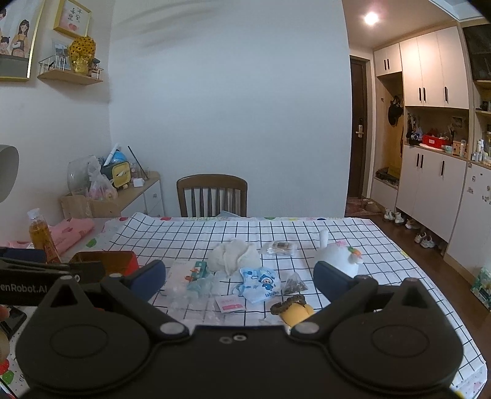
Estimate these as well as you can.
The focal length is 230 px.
Relative to the pink cloth at (67, 233), is the camera's pointing error a leftward one?
No

Does dragging the pink cloth at (67, 233) leftward take it away from the middle of the image?
Yes

